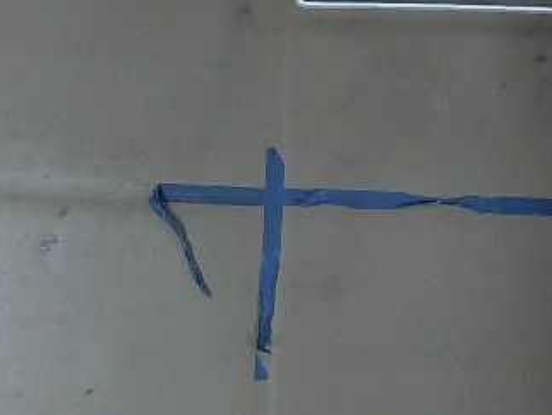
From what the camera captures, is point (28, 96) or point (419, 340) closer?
point (28, 96)

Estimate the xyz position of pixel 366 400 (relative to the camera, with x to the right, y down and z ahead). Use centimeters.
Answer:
(5.1, 10.8, 45.4)

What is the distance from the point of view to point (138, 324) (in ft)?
1.446

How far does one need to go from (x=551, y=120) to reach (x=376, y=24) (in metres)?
0.112

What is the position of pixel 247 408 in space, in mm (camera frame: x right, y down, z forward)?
(-15, 111, 450)

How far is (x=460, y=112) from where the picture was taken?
43.3 centimetres

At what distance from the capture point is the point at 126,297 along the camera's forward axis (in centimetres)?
43.8

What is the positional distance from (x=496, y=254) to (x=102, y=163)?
0.223 metres

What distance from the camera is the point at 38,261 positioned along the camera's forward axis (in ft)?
1.421

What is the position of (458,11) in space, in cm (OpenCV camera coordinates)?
(9.9, -10.7, 42.6)

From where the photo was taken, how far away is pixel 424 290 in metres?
0.447

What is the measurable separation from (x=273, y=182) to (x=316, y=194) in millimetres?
24

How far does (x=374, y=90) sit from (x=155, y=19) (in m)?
0.123

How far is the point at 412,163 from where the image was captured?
436 mm

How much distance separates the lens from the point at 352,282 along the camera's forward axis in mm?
444

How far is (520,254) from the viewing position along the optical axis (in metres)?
0.446

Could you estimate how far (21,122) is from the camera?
0.423 metres

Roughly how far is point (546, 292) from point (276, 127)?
18.0 centimetres

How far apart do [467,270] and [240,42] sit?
178 mm

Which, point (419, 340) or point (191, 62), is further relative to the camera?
point (419, 340)
